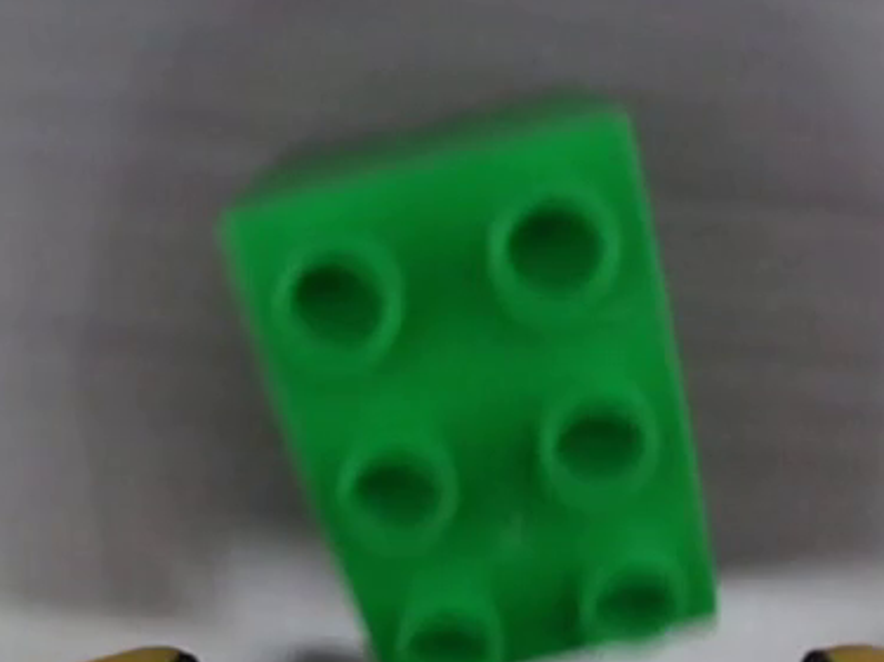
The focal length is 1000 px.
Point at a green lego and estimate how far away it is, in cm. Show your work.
Position in the image: (453, 300)
Edge pixels: (291, 448), (675, 353)
Size in pixels = √((675 − 291)² + (448 − 353)²) = 396 px
Real size ≈ 2.9 cm
Depth = focal length × real size ÷ size in pixels = 1000 × 2.9 ÷ 396 = 7.3 cm
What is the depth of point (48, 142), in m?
0.086
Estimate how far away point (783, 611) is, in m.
0.103
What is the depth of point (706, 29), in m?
0.086
